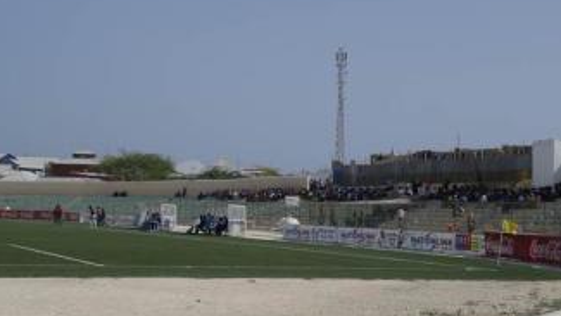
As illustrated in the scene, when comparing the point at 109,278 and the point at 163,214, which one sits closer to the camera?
the point at 109,278

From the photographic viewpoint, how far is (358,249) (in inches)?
2022

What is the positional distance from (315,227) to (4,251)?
24781mm

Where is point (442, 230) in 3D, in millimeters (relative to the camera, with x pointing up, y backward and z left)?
(-4024, -60359, -8999)

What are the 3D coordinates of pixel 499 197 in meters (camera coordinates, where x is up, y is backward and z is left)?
(-2.26, -61.88, -12.46)

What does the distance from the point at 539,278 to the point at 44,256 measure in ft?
55.7

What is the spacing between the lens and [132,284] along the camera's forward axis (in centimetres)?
2748

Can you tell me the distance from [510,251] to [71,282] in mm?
22783

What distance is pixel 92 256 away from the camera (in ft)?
128

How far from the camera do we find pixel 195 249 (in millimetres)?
46646

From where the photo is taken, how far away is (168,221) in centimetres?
7589

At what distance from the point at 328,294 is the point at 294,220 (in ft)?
135

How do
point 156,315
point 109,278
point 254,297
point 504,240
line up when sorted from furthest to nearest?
point 504,240
point 109,278
point 254,297
point 156,315

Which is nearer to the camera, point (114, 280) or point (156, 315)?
point (156, 315)

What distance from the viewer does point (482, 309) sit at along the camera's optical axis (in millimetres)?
22473

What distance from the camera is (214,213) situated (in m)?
77.4

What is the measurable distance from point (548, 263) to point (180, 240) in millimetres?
21357

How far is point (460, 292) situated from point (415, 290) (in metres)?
1.15

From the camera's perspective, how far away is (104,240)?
173 ft

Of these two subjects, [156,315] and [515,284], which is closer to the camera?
[156,315]

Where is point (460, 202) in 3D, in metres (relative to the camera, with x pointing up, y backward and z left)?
(-2.59, -62.66, -10.33)

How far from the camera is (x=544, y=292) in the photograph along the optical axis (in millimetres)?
27203

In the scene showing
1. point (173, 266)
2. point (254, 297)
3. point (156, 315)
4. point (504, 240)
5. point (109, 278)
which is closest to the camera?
point (156, 315)
